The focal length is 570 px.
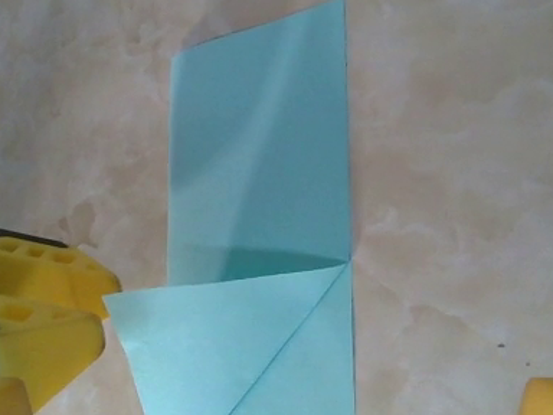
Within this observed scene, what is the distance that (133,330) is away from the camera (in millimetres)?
238

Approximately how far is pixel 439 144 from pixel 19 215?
0.964 feet

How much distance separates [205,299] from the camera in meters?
0.228

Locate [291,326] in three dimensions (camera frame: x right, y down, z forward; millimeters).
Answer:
(6, 44, 211)

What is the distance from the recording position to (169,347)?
9.36 inches

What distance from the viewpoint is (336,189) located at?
202mm

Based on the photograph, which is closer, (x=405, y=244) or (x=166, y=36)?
(x=405, y=244)

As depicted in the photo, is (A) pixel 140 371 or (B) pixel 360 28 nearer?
(B) pixel 360 28

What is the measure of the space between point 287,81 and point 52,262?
120 mm

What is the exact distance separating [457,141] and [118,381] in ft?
0.664

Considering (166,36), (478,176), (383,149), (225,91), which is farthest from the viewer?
(166,36)

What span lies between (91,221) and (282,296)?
144mm

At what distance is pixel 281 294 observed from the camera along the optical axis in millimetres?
214

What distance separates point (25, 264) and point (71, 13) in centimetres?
18.5

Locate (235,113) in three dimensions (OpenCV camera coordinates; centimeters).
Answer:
(-1.7, -4.0, 23.9)

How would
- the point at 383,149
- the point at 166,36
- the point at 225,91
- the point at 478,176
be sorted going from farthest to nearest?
the point at 166,36 > the point at 225,91 > the point at 383,149 > the point at 478,176

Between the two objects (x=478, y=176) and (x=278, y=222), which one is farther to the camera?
(x=278, y=222)

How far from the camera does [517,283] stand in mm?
158

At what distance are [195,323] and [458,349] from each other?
0.107 metres

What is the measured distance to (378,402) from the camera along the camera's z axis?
0.185m

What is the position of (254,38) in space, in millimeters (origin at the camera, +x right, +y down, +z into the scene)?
(-9, -71, 235)

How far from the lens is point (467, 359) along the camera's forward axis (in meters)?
0.166

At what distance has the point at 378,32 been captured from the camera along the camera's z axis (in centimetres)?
19.4
